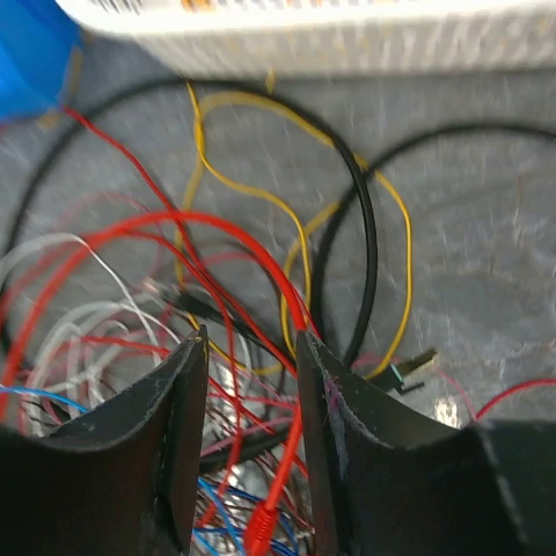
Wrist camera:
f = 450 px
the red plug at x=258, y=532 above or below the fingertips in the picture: below
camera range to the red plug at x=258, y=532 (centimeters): 23
